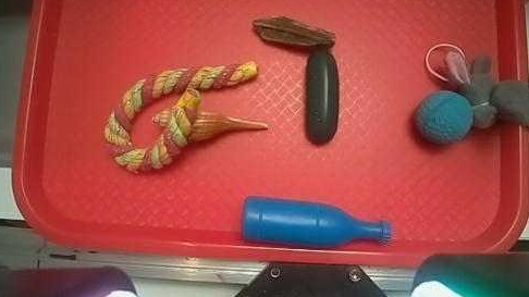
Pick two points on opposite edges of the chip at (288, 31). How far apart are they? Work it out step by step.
Physical span: about 6.8 cm
Edges: (252, 23), (334, 42)
Span in pixels = sqrt((334 - 252)^2 + (42 - 23)^2) = 84 px
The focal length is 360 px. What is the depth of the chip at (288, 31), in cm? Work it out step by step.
Distance from the camera = focal length * physical span / span in pixels = 360 * 6.8 / 84 = 29.1 cm
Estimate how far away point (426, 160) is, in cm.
28.8
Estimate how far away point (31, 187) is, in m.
0.29
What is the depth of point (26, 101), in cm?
28.7
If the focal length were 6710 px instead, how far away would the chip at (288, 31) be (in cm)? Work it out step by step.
Distance from the camera = focal length * physical span / span in pixels = 6710 * 6.8 / 84 = 543.2 cm
